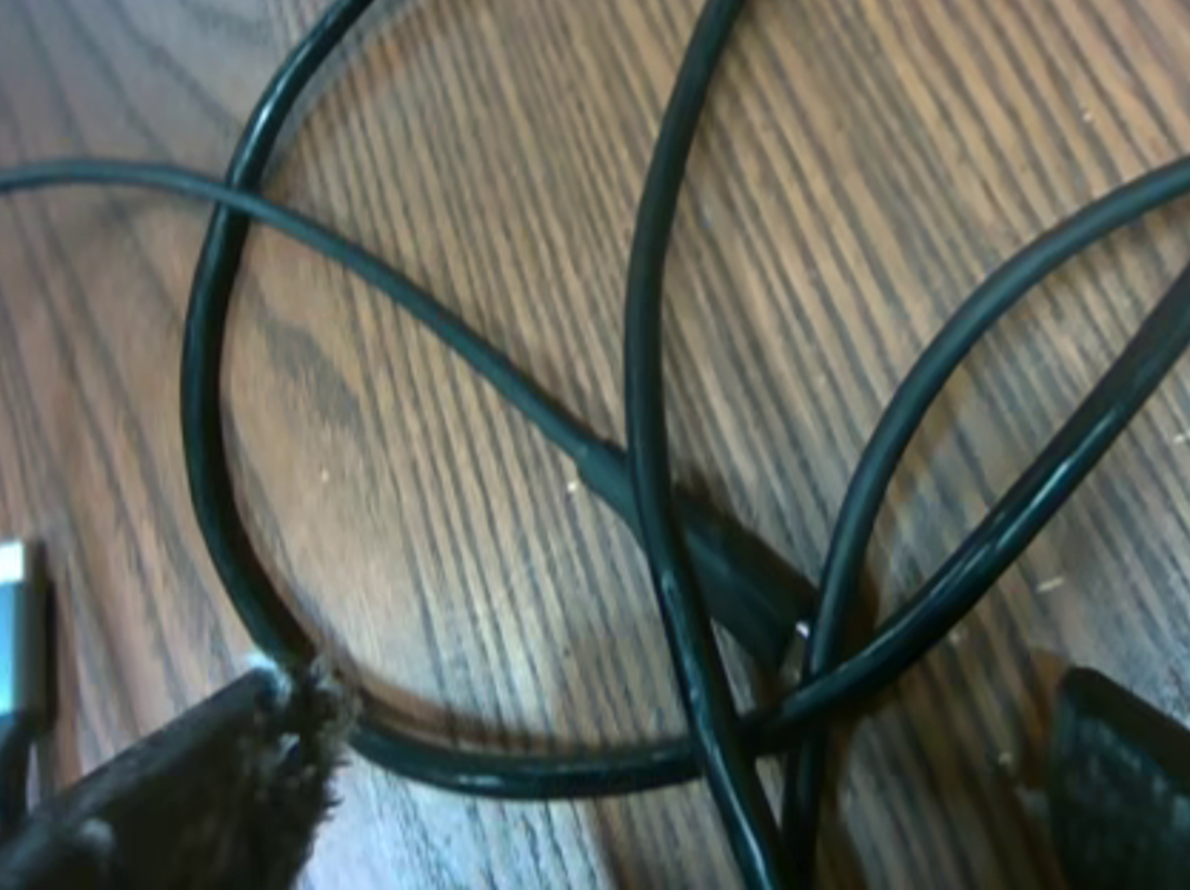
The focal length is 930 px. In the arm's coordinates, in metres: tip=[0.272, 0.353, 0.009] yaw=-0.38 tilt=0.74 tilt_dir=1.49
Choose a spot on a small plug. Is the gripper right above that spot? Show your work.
Small plug: at (4, 680)
Where the gripper would land: (714, 708)
Error right in the image ~ -0.112 m
Error up in the image ~ 0.000 m
Image right, in the arm's axes = (cos(yaw), sin(yaw)) = (cos(-0.38), sin(-0.38)) = (0.929, -0.371)
Image up, in the arm's axes = (-sin(yaw), cos(yaw)) = (0.371, 0.929)
Move = error right * image right + error up * image up = -0.112 * (0.929, -0.371) + 0.000 * (0.371, 0.929) = (-0.104, 0.042) m
Target = tip + move = (0.272, 0.353) + (-0.104, 0.042) = (0.168, 0.395) m
Length of the move = sqrt((-0.104)**2 + 0.042**2) = 0.112 m
Lined up (within 0.02 m)? 0.112 >= 0.02, so no
